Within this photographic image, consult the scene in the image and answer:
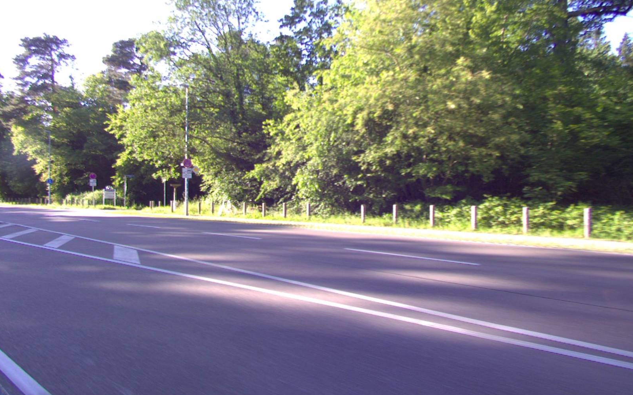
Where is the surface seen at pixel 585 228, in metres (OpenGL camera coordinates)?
(8.68, -0.96, -13.11)

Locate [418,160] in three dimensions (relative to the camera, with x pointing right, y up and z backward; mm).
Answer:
(4640, 1644, -18061)

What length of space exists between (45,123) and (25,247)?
4591cm

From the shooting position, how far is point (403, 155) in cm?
1749

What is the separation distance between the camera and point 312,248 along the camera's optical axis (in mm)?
9648

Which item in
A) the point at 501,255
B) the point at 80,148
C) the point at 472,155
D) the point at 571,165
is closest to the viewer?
the point at 501,255

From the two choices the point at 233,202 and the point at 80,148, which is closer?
the point at 233,202

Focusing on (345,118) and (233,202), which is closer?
(345,118)

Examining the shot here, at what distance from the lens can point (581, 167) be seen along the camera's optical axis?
17713 mm

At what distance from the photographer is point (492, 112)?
50.7 feet

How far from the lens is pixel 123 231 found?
15501 mm

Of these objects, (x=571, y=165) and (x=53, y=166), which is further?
(x=53, y=166)

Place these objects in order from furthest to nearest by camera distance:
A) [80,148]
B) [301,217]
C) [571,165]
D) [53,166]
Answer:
[80,148] > [53,166] > [301,217] > [571,165]

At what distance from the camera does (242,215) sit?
75.4ft

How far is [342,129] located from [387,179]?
3.16 metres

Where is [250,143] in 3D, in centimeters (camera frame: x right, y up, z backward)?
(-473, 380, -2813)

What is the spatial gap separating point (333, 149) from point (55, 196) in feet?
147

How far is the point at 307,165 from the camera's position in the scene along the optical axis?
2246 cm

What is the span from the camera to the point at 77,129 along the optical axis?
151ft

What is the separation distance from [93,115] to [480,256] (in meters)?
54.8

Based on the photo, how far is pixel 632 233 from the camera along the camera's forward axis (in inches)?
479

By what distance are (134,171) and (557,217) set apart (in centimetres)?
4138

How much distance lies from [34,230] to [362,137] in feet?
50.3
